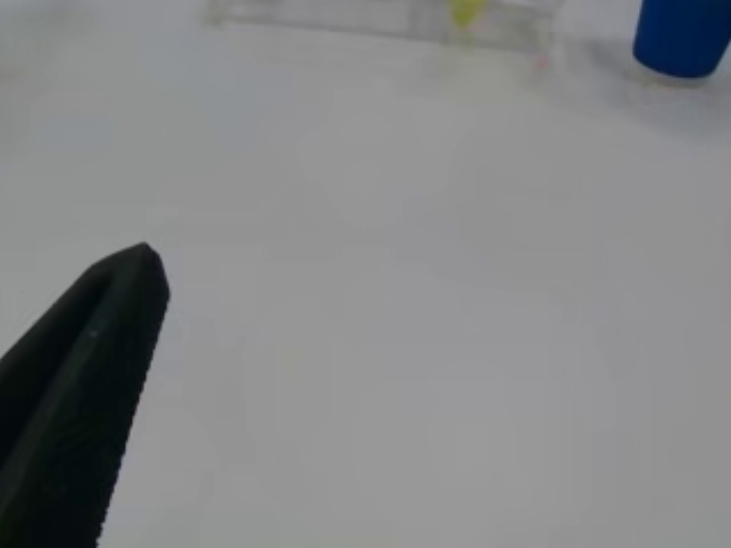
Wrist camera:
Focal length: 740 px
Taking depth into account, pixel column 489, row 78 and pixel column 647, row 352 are 24.4 cm apart.
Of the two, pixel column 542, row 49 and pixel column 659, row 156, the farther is pixel column 542, row 49.
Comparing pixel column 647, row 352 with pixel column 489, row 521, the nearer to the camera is pixel column 489, row 521.
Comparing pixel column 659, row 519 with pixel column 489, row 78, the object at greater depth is pixel column 489, row 78.
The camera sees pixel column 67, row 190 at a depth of 37.1 cm.
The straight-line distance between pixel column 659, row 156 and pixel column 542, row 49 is 13.7 cm.
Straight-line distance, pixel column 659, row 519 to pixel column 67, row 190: 30.3 cm.
